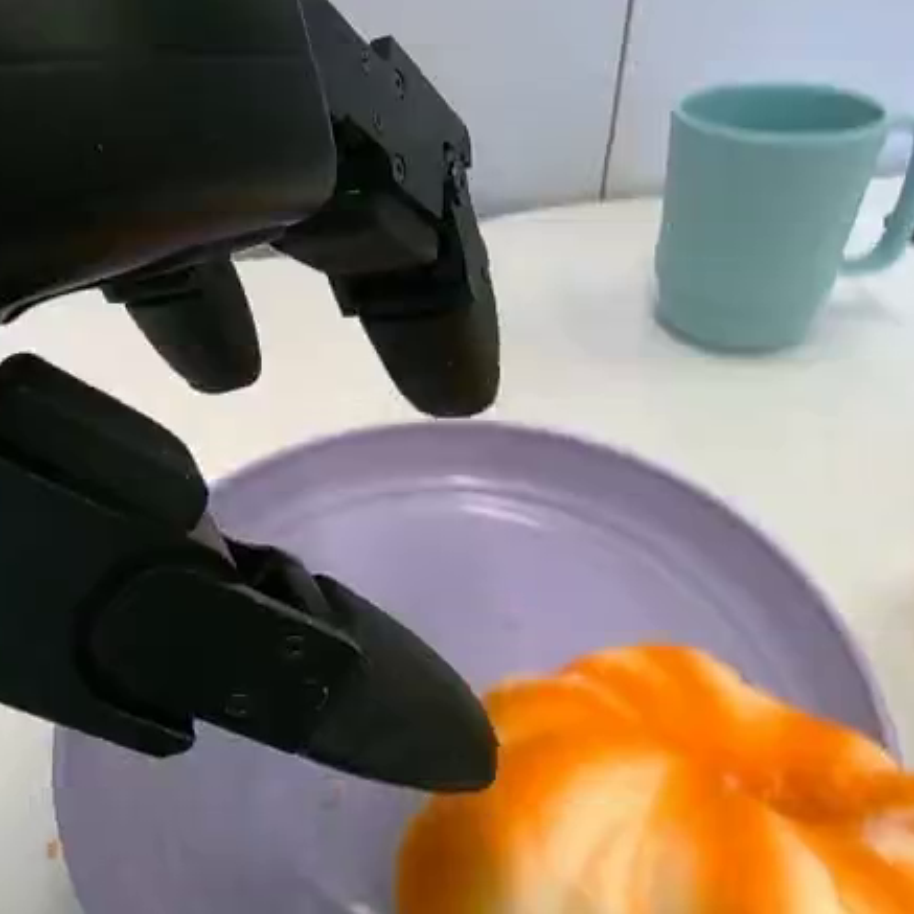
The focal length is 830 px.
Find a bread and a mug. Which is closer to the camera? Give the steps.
Bread: at (651, 800), depth ≈ 14.3 cm
Mug: at (774, 214), depth ≈ 32.7 cm
Comparison: 14.3 < 32.7
Closer to the camera: bread
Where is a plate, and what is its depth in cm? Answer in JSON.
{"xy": [549, 559], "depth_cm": 26.7}
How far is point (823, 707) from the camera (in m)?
0.205
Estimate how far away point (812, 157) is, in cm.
31.0
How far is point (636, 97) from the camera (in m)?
0.468
